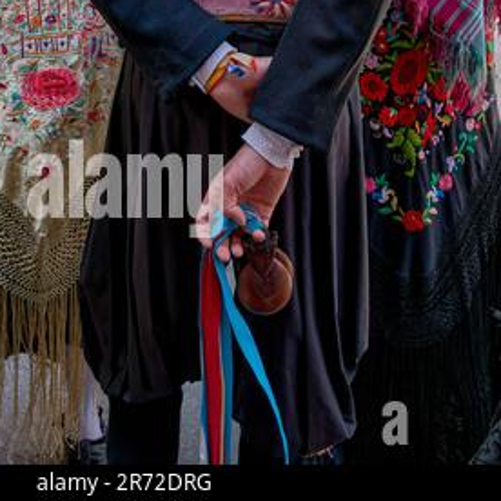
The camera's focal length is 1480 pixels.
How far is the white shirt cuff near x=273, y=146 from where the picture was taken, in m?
2.30 metres

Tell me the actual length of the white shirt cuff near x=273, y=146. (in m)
0.09 metres

